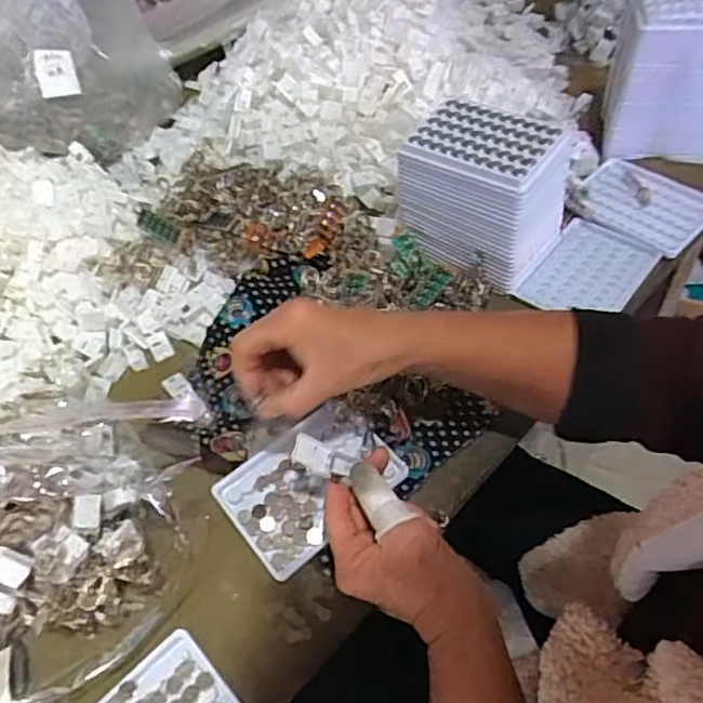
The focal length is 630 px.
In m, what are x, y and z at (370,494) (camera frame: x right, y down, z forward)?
(0.013, 0.095, 0.422)

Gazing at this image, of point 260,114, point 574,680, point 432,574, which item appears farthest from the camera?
point 260,114

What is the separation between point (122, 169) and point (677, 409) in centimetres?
66.9

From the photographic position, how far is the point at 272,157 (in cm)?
70.7

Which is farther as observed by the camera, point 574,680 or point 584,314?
point 584,314

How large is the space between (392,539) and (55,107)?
0.63m

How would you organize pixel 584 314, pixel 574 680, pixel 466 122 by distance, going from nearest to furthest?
pixel 574 680
pixel 584 314
pixel 466 122

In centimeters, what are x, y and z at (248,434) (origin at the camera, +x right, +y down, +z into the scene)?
(-8.7, 6.9, 53.3)

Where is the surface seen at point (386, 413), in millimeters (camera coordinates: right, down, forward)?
(28, 49, 501)

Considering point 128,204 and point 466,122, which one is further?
point 128,204

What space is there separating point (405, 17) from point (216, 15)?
308 mm

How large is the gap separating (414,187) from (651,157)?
0.29m

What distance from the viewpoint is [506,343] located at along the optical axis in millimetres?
439

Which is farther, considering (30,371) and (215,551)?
(30,371)

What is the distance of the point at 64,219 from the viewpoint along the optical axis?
2.156ft

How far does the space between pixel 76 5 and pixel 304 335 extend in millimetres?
596

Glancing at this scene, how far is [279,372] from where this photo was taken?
45.7 cm

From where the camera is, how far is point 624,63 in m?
0.63

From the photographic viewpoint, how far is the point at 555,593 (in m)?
0.56

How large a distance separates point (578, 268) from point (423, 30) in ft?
1.09

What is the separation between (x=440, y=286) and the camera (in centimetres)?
57.9

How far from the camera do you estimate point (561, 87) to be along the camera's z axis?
771mm

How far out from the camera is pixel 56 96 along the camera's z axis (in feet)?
2.37
